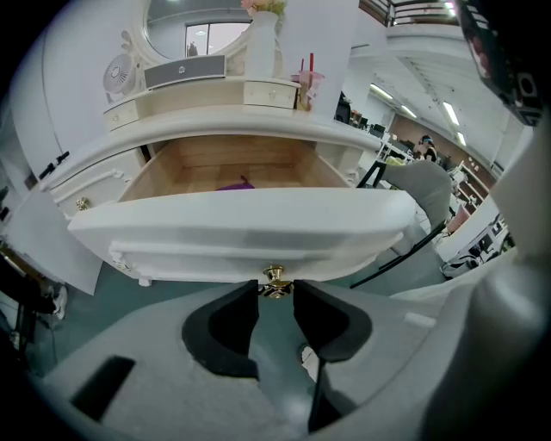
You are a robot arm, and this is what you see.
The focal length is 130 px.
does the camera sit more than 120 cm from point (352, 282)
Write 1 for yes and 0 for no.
0
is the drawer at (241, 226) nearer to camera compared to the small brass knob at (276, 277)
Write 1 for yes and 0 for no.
1
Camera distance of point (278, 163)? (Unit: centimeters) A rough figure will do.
34 cm
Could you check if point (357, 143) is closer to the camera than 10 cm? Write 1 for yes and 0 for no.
0
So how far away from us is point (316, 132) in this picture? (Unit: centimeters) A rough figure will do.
18 cm
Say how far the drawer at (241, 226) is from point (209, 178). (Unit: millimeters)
245 mm
